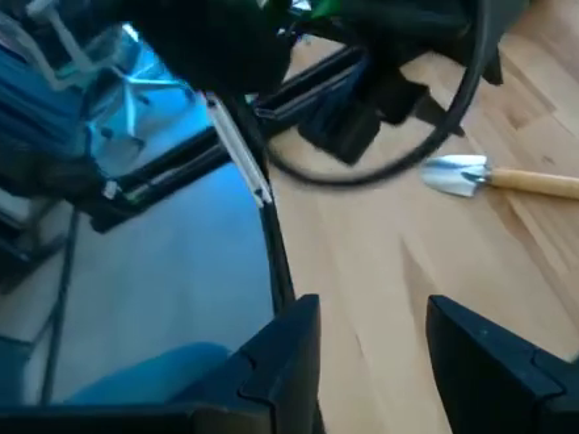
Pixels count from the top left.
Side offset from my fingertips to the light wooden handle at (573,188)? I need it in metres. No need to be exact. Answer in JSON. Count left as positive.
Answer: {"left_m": -0.19}
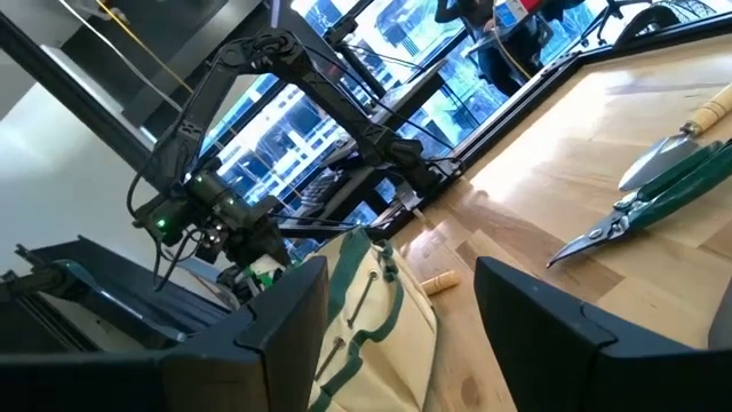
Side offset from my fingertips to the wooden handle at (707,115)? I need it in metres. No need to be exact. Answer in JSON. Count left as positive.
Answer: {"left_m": -0.29}
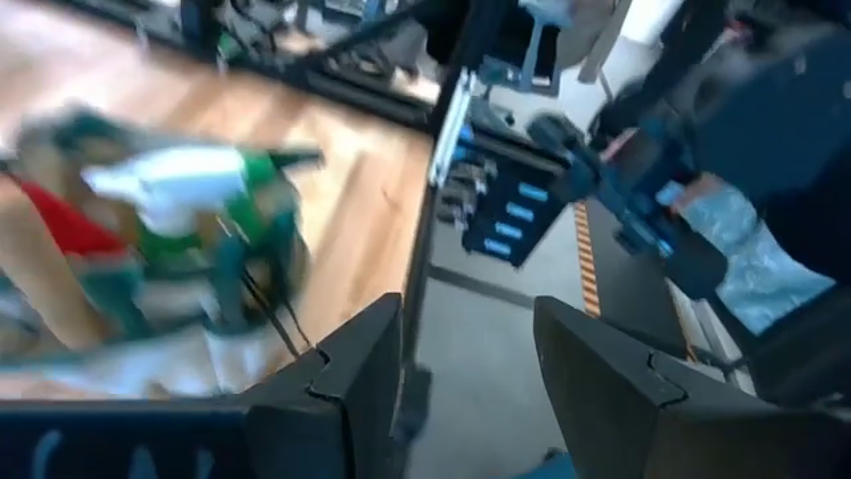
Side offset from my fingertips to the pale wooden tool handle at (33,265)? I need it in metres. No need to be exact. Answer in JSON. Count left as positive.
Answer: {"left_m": 0.18}
